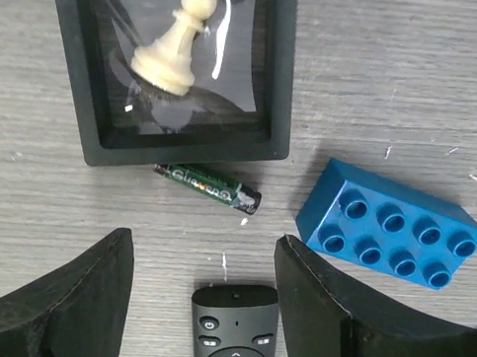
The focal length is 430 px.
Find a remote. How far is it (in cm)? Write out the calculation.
Location: (234, 308)
Opposite edges: (195, 354), (274, 354)
Apparent span = 274 - 195 = 79 px
True span ≈ 3.7 cm
Depth = focal length · true span / apparent span = 430 · 3.7 / 79 = 20.1 cm
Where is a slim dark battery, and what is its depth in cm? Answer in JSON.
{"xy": [196, 177], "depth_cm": 16.0}
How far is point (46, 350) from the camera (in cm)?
6.9
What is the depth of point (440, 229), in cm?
15.7
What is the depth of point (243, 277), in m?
0.195
